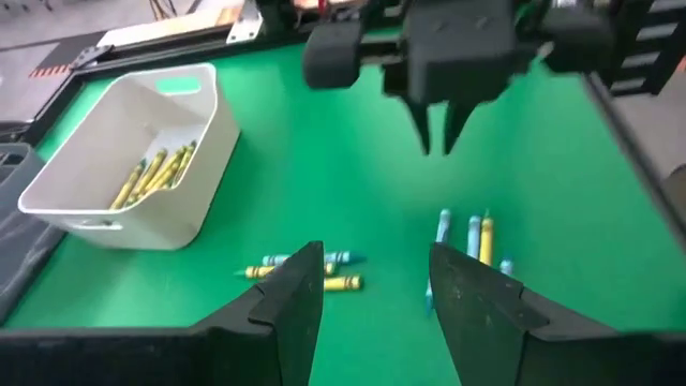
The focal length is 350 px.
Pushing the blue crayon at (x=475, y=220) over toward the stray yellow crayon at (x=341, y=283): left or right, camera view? left
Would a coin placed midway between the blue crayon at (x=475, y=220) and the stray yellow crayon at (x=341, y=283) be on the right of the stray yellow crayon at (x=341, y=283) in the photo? yes
